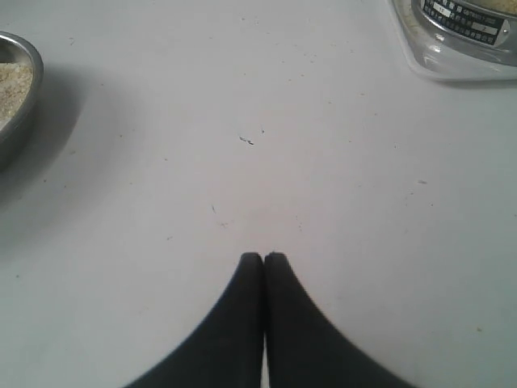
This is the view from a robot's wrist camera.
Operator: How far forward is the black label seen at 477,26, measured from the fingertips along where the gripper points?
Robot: 26.5cm
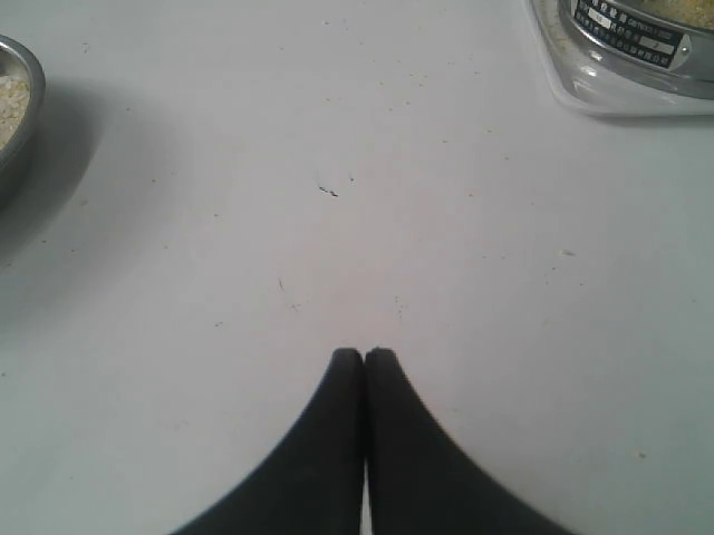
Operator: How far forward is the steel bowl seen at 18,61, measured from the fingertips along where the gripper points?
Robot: 27.3cm
